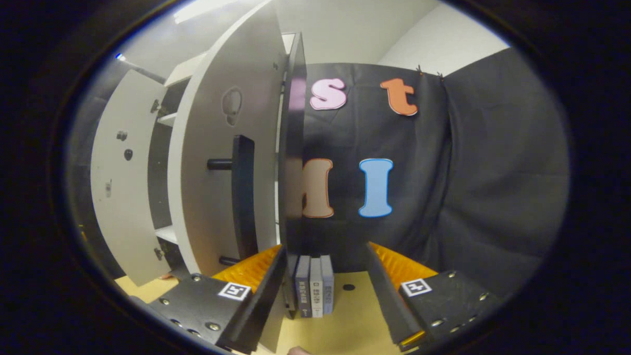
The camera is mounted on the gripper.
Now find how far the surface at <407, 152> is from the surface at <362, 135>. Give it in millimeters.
They're about 240 millimeters apart.

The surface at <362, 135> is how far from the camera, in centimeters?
Its depth is about 75 centimeters.

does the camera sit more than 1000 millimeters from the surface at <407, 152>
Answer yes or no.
No

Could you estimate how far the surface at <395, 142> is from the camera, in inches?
The depth is 29 inches.

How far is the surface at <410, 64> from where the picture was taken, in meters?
Somewhere near 1.00 meters.

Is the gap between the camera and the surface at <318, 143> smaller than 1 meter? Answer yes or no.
Yes

